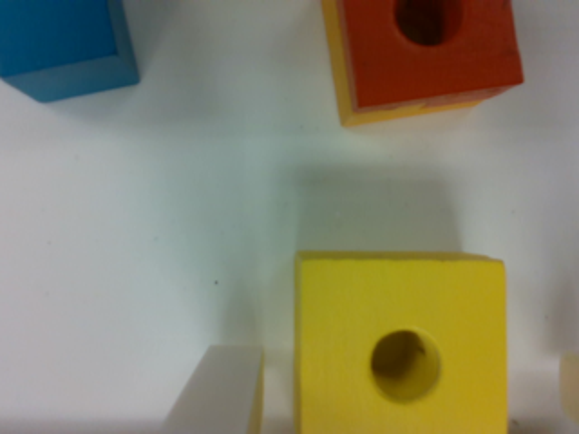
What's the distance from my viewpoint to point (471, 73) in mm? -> 134mm
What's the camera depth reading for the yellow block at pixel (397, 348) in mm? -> 155mm
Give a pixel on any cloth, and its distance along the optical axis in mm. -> Not found
